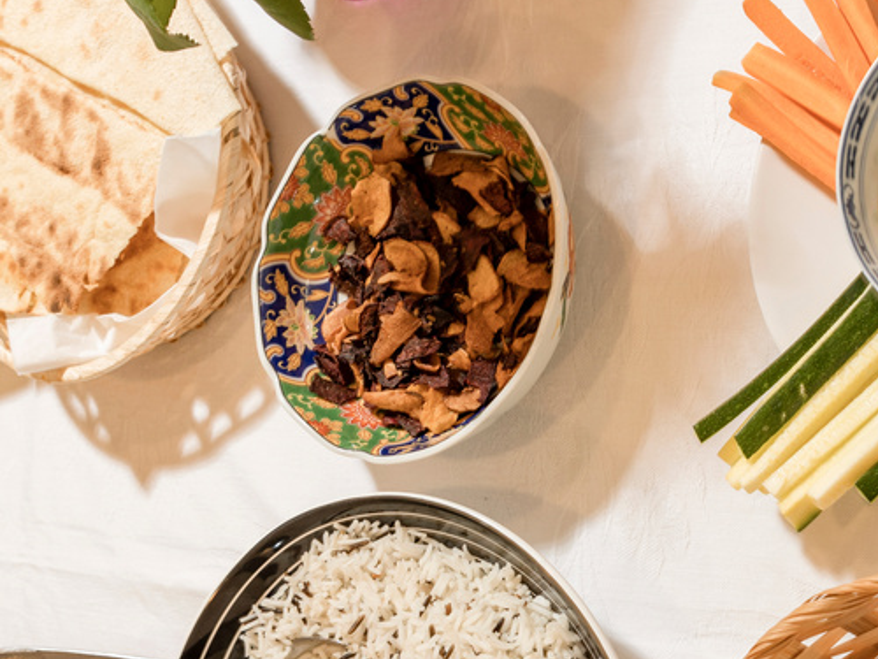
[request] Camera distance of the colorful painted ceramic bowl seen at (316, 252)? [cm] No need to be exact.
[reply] about 77 cm
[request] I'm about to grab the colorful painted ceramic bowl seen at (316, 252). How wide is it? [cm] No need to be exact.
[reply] about 13 cm
